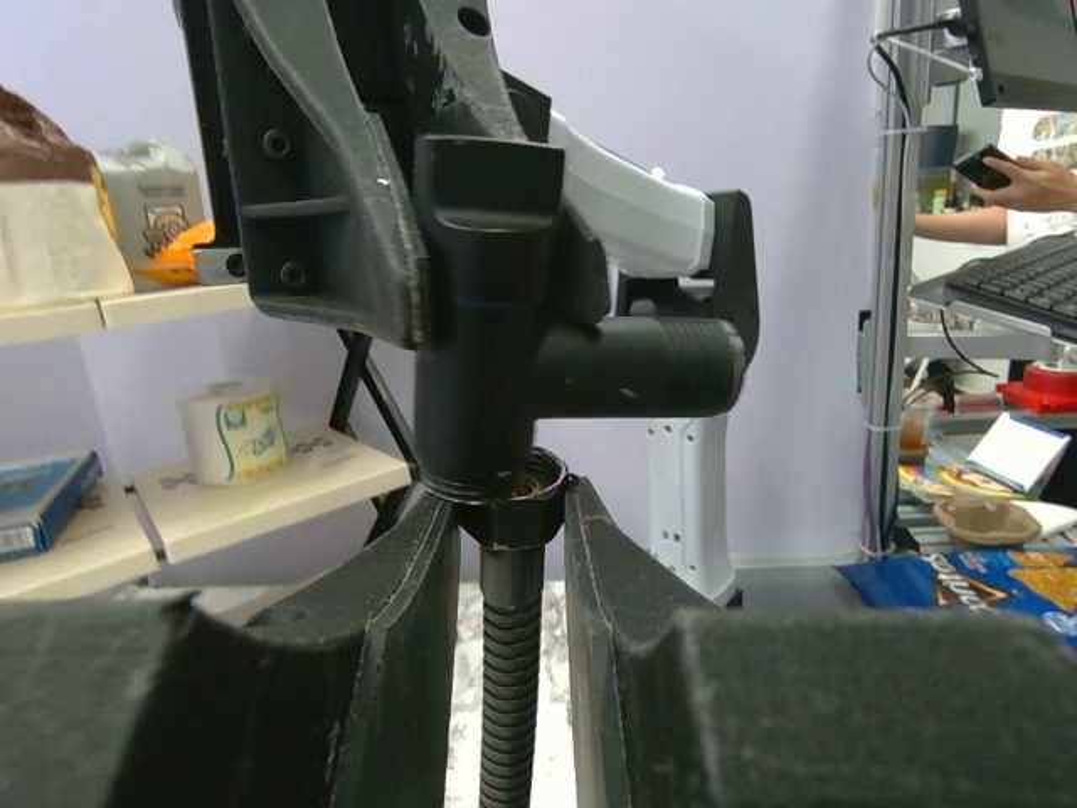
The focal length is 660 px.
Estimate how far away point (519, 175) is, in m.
0.103
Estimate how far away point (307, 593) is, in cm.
8.5
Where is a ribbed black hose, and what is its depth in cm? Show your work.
Pixel: (510, 630)
Endpoints: (484, 701), (538, 702)
Size in the image = sqrt((538 - 484)^2 + (702 - 701)^2) = 54 px
Actual size ≈ 1.2 cm
Depth = focal length * actual size / size in the image = 660 * 1.2 / 54 = 14.7 cm
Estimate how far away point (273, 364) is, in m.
0.868
